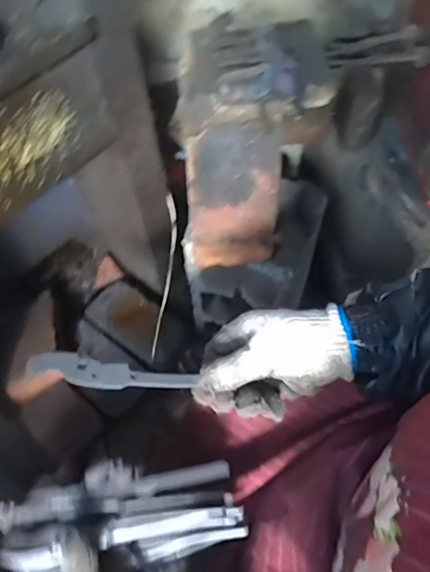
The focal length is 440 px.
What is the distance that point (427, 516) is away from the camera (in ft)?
0.728

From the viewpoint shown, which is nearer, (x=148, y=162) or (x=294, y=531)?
(x=294, y=531)

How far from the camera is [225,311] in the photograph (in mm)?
836

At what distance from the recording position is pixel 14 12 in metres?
0.505

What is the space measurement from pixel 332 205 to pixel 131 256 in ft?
1.488

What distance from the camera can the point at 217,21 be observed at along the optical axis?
61.2cm

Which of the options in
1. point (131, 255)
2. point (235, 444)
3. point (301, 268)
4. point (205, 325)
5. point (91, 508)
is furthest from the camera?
point (131, 255)

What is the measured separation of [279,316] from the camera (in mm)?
372

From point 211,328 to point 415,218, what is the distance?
0.420 meters

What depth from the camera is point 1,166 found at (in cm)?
52.9

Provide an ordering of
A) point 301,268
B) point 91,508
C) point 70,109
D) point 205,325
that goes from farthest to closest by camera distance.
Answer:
point 205,325 > point 301,268 > point 70,109 > point 91,508

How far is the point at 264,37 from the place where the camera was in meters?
0.583

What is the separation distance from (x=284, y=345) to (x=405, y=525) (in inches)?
6.11

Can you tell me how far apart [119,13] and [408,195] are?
0.483 meters

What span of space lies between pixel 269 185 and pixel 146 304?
49.9 cm

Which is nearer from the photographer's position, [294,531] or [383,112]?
[294,531]

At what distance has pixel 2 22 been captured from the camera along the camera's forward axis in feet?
1.673

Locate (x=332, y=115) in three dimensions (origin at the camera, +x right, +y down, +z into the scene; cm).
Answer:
(20.4, -29.7, 76.9)

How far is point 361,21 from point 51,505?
1.345 metres

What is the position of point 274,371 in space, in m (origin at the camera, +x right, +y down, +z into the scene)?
(0.048, 0.069, 0.358)

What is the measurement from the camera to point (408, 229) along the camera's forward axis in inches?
26.26

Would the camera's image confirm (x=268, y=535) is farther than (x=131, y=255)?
No

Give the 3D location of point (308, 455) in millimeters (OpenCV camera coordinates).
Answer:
(86, 156, 408)
